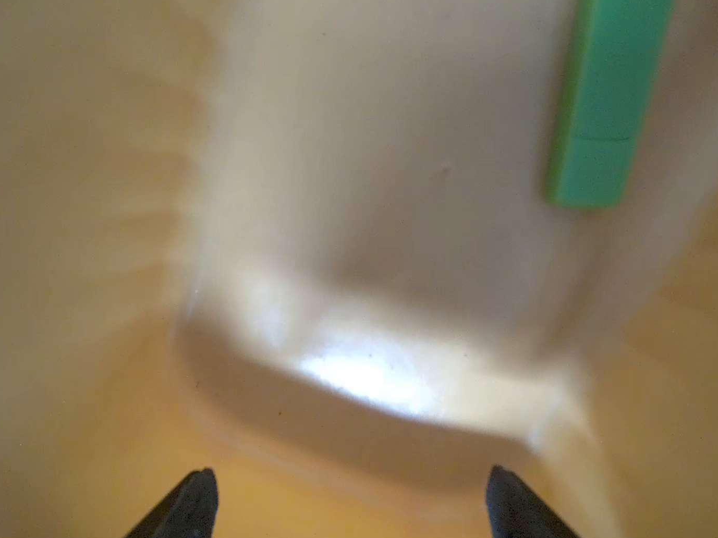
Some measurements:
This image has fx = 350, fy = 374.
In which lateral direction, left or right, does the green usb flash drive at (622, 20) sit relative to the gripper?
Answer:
Right.
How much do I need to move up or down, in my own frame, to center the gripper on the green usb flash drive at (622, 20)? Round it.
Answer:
11 centimeters up.
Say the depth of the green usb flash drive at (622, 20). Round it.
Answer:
9 centimeters.
